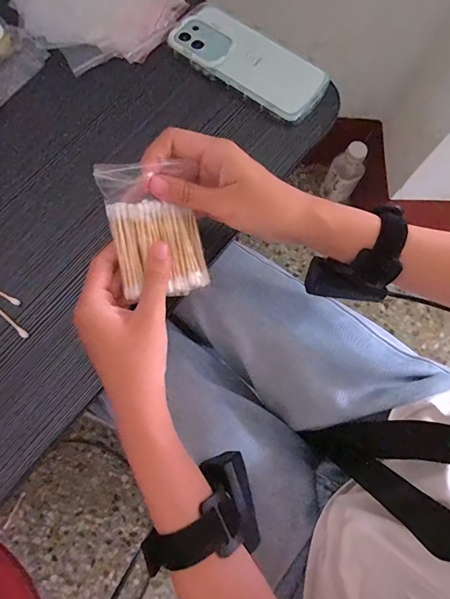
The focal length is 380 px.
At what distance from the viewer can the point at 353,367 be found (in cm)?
36.5

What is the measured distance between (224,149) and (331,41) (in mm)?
577

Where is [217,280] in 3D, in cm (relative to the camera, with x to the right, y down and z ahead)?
(-0.8, -1.8, 37.0)

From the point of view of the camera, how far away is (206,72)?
394 millimetres

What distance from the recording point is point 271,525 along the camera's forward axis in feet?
1.09

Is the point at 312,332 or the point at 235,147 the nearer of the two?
the point at 235,147

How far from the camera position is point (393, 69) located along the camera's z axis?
662 millimetres

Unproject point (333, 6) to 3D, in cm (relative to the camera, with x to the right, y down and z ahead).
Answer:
(18.0, -48.7, 63.2)

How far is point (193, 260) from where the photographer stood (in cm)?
29.6

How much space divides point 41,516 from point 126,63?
31.09 inches

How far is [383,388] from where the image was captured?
1.183 ft

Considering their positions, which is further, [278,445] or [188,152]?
[278,445]

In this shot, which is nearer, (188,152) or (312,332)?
(188,152)

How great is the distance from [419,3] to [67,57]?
1.670ft

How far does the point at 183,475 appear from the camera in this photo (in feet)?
0.83

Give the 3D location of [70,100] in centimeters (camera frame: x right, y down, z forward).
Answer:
(-16.2, -20.9, 39.8)

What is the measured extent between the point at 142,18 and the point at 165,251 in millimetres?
293

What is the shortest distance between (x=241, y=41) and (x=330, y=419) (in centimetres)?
39.5

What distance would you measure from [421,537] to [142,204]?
0.999 ft

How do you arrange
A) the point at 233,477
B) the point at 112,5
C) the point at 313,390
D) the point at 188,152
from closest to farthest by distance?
the point at 188,152 < the point at 233,477 < the point at 313,390 < the point at 112,5

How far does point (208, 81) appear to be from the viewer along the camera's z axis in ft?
1.30

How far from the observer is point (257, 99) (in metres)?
0.39

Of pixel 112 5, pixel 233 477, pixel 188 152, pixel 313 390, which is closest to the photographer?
pixel 188 152
